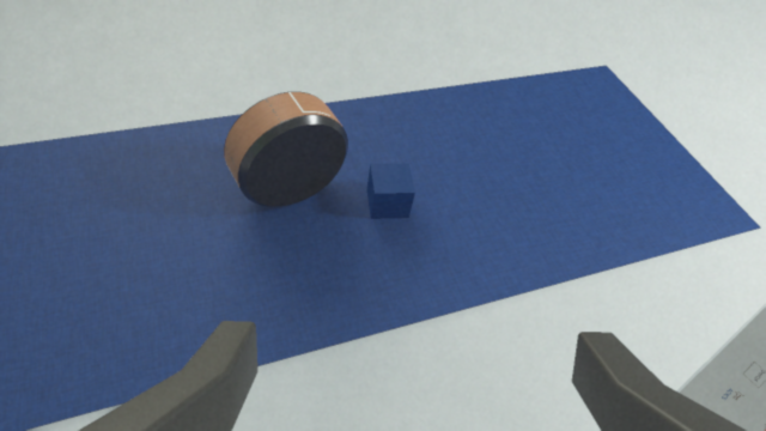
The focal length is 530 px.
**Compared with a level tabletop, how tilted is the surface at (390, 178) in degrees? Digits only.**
0

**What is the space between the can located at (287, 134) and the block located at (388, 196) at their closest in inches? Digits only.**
0.7

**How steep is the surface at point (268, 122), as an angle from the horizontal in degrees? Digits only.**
22

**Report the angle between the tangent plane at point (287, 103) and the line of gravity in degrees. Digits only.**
87

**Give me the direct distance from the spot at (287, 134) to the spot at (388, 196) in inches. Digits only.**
3.5

